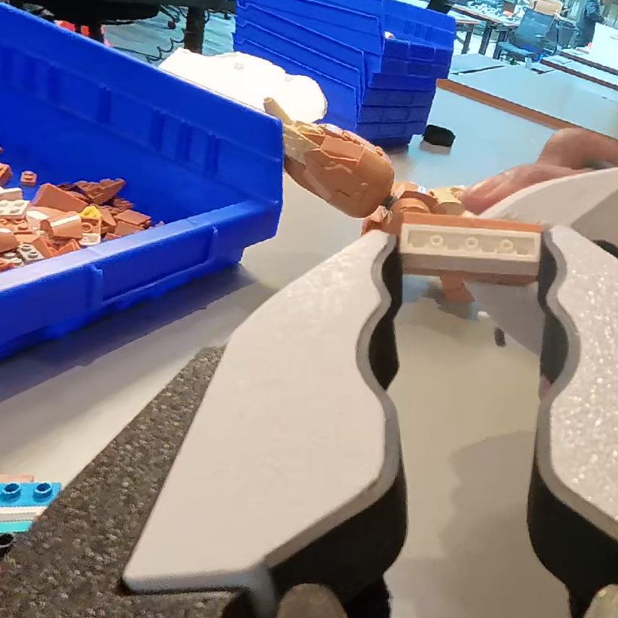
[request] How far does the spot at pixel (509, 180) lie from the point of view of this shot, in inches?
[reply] 7.5 inches
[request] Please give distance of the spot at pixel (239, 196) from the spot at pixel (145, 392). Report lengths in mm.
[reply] 162 millimeters
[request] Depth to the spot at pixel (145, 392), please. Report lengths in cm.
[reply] 31.9 centimeters
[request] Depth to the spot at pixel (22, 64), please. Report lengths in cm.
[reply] 49.6 centimeters
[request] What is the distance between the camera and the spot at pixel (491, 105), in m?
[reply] 1.714 meters
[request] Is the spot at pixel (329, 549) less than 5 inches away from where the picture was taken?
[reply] yes
